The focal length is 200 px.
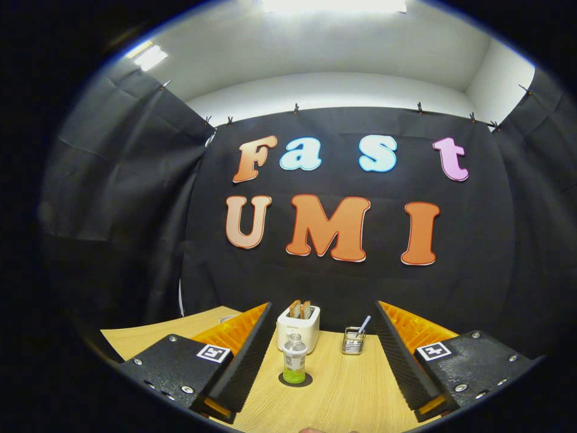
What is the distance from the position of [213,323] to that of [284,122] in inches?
50.26

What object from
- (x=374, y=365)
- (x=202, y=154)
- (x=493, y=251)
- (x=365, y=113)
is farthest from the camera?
(x=202, y=154)

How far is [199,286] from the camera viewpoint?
0.98m

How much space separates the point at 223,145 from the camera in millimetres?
1257

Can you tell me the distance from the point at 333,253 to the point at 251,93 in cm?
216.4

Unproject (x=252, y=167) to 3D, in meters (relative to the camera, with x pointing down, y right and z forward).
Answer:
(-0.310, -0.210, 1.060)

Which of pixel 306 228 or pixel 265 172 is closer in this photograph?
pixel 306 228

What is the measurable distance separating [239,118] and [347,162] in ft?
4.30

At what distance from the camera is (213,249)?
1015 millimetres

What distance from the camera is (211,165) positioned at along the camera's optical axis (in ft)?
3.98

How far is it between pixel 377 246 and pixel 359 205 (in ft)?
0.65

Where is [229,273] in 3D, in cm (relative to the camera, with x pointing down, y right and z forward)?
(32.3, -30.9, 94.0)

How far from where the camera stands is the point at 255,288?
33.93 inches

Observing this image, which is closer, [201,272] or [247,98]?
[201,272]

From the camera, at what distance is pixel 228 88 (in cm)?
206.9

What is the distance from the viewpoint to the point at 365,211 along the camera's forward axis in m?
0.74

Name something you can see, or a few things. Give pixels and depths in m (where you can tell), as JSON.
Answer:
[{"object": "small wire holder", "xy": [353, 341]}, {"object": "dark round coaster", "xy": [307, 380]}, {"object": "wooden table", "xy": [344, 391]}, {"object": "white toaster", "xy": [298, 328], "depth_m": 0.500}]

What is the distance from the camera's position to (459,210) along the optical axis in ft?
1.96
